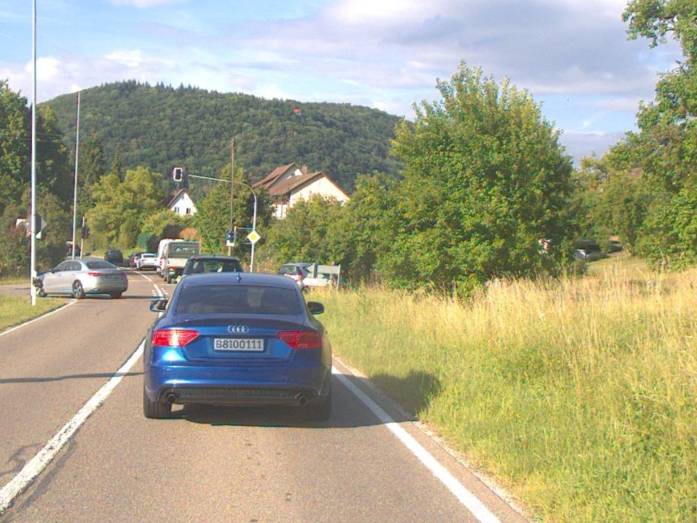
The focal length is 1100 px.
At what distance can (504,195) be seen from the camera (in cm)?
3005

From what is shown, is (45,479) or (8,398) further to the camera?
(8,398)

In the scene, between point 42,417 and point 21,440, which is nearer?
point 21,440

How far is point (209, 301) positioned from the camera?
32.2 ft

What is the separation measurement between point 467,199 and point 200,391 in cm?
2070

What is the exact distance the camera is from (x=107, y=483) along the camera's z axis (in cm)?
747

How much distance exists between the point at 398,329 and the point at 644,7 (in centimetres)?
968

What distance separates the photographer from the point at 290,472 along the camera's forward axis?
310 inches

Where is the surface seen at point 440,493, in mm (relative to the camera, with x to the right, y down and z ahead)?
(604, 1456, 7328)

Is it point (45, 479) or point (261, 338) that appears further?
point (261, 338)

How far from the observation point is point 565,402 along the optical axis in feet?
36.7

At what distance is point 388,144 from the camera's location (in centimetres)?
3140

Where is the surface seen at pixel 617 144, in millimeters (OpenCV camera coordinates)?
(6799, -2833, 28449)

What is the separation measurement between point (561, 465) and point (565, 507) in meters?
1.17

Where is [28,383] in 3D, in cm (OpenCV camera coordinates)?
(-392, 143, 1324)

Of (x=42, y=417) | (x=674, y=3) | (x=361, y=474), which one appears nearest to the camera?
(x=361, y=474)

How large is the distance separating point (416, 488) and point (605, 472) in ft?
4.19

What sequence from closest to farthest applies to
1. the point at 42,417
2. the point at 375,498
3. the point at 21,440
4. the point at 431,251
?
the point at 375,498, the point at 21,440, the point at 42,417, the point at 431,251

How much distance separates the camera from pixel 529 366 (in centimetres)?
1464

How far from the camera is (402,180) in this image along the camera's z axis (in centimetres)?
3049

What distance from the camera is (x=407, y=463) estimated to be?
27.6 feet

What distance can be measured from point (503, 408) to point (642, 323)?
763cm

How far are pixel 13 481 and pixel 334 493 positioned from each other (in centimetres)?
217
